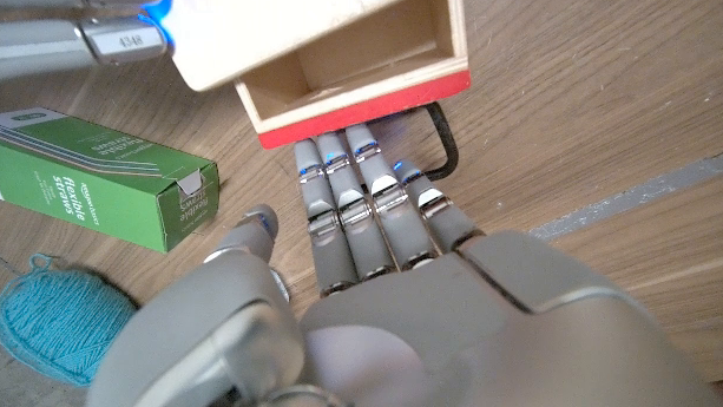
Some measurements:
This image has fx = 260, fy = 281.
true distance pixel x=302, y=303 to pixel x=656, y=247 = 38.2 cm
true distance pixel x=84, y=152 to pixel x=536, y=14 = 38.6 cm
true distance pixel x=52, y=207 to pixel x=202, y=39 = 24.6 cm
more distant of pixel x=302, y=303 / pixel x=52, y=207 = Pixel x=302, y=303
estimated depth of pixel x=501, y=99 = 21.1 cm
